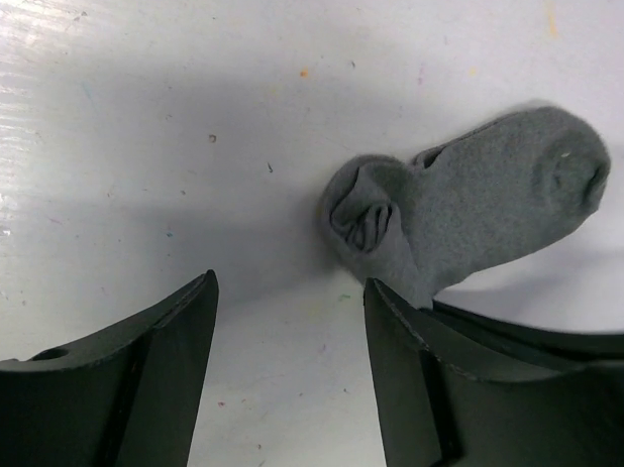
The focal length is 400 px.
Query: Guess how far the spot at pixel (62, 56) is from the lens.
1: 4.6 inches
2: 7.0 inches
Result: 1
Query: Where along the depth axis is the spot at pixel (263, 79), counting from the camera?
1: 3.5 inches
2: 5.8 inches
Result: 2
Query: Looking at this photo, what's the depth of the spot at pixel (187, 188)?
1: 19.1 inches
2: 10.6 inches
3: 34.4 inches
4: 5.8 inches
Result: 4
